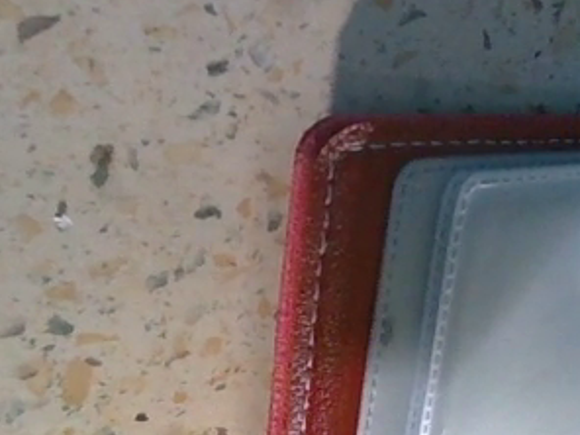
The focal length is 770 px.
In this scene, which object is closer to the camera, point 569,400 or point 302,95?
point 302,95

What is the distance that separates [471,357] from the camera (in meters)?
0.10

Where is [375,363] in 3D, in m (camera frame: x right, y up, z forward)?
(0.011, -0.018, 0.094)

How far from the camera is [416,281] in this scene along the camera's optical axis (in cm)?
9.2

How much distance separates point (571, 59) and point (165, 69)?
0.06m

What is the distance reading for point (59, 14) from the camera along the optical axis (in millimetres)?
73

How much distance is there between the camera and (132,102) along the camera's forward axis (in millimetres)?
79

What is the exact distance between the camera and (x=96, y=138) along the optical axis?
0.08 meters

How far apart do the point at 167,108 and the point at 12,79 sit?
0.57 inches

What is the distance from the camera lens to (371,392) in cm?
9.5

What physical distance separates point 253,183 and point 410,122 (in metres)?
0.02

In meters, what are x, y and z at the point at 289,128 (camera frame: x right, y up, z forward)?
(0.000, 0.010, 0.087)

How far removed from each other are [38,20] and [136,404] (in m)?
0.04

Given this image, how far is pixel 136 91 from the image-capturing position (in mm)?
78

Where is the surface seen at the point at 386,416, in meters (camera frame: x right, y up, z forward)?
(0.013, -0.026, 0.097)

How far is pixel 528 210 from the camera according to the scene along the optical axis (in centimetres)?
9.4

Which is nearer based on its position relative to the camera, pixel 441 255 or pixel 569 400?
pixel 441 255

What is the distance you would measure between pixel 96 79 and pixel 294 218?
0.99 inches

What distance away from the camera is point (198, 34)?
0.08 m

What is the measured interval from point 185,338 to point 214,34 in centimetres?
3.5
